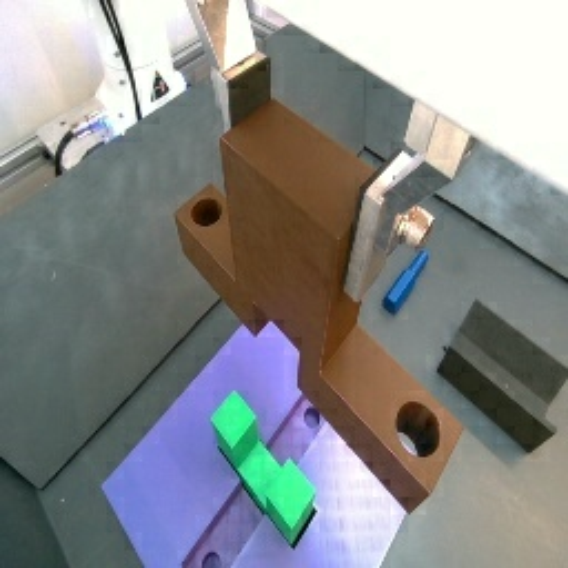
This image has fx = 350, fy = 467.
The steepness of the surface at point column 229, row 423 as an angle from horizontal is 1 degree.
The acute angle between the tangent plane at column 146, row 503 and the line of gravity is 88 degrees.
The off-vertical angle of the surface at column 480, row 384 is 1 degree.
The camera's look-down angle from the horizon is 52 degrees.
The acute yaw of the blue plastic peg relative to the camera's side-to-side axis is 47 degrees.
